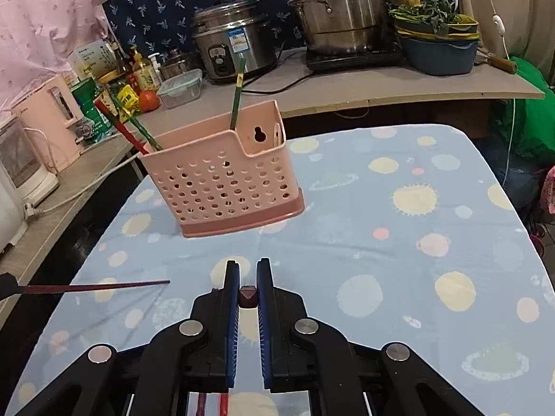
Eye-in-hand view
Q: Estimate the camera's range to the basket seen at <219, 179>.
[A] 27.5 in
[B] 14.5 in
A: [B] 14.5 in
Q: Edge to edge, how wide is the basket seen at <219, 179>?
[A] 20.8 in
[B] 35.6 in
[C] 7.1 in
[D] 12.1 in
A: [C] 7.1 in
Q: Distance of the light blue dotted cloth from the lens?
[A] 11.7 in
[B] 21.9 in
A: [A] 11.7 in
